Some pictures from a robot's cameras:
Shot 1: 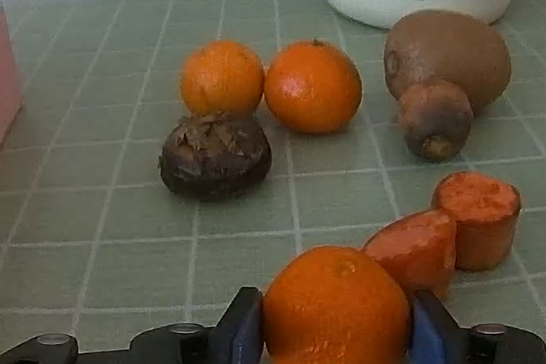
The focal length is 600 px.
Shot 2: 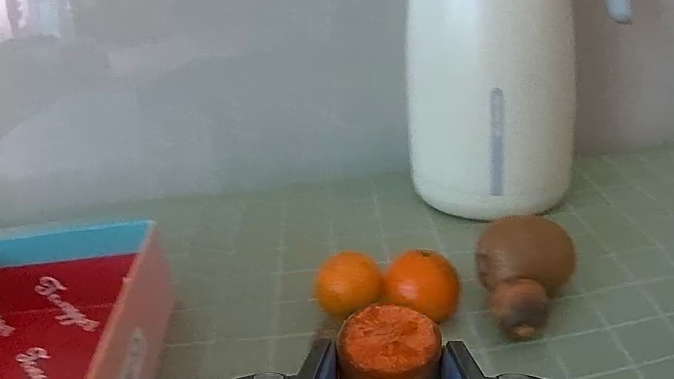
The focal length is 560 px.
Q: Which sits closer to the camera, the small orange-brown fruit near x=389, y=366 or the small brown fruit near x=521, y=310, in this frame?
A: The small orange-brown fruit.
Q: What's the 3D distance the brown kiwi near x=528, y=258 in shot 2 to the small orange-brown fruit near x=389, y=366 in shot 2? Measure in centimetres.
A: ~19.3 cm.
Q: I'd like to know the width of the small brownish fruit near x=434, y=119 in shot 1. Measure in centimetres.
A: ~3.1 cm.
